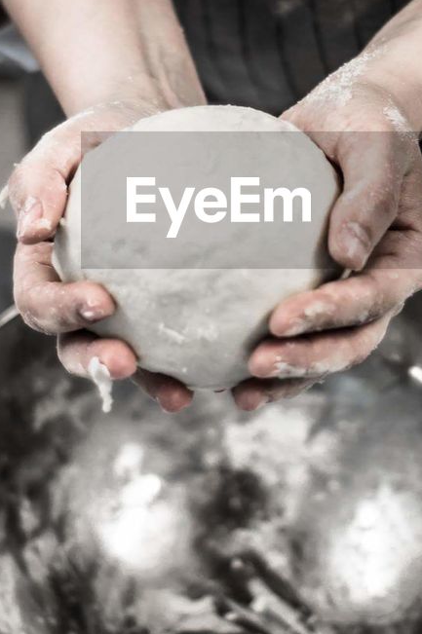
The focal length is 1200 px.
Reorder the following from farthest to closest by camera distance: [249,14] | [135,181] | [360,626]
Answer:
[249,14] > [360,626] > [135,181]

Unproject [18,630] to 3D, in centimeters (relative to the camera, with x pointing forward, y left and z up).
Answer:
(80, 13, -20)

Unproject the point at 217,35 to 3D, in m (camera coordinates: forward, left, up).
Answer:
(1.07, -0.01, 0.25)

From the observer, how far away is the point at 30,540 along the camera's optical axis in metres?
0.86

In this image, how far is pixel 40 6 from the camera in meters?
0.92

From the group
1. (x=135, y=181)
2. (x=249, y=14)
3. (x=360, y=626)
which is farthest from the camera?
(x=249, y=14)

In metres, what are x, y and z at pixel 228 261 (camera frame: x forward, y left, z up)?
(0.70, -0.01, 0.03)

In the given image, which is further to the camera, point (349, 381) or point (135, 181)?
point (349, 381)

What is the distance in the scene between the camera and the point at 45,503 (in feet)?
2.91

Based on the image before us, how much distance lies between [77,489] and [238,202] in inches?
12.0

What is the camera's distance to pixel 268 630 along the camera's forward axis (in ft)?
2.78

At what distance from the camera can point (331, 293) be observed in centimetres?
66

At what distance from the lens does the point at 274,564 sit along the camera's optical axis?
880 mm

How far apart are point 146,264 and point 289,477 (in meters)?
0.28

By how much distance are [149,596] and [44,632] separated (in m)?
0.08

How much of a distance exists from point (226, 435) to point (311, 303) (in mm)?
306

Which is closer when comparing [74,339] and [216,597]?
[74,339]

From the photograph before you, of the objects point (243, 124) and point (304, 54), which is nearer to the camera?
point (243, 124)

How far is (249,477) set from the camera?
0.92m

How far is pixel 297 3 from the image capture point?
1015 millimetres

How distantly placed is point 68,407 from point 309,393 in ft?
0.61

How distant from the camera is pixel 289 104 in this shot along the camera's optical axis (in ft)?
3.63

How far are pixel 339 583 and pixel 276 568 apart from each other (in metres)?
0.05
